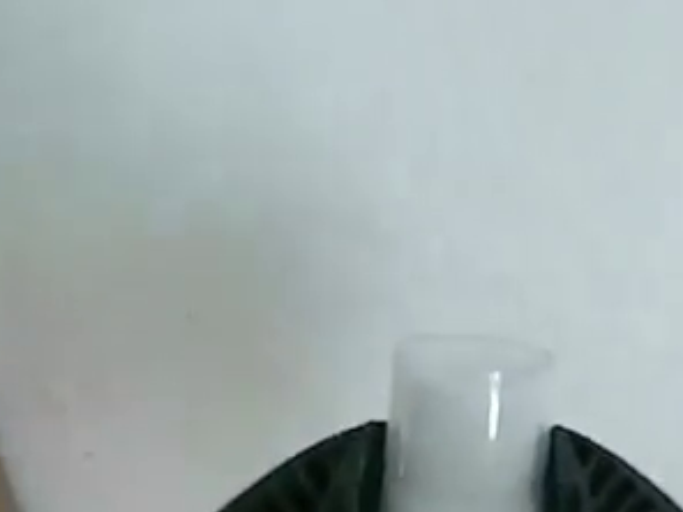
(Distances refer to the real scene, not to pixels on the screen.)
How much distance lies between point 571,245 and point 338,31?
5.3 centimetres

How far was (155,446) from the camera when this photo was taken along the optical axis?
0.637 ft

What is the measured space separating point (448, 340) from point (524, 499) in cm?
3.9

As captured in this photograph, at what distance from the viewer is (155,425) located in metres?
0.194

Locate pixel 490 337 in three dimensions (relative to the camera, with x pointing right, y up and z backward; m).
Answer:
(0.026, -0.014, -0.179)

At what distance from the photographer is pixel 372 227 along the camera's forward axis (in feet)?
0.599

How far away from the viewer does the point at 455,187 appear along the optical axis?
179 millimetres

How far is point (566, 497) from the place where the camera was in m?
0.121

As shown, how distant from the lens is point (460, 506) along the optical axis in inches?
5.00

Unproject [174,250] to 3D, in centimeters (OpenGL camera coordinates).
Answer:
(-2.9, 0.1, -19.0)

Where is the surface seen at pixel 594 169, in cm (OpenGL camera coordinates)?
(4.2, 1.5, -17.4)

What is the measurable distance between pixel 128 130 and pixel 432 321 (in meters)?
0.062

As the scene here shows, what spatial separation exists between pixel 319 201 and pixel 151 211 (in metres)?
0.030

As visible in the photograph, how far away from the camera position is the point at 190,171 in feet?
0.619

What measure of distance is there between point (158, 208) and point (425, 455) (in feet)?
0.266

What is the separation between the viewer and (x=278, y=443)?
189 millimetres

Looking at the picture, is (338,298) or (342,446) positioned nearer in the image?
(342,446)

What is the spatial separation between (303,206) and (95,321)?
4.3 cm

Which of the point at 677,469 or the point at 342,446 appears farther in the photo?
the point at 677,469

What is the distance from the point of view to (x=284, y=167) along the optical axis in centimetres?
18.5

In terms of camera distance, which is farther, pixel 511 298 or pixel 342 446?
pixel 511 298
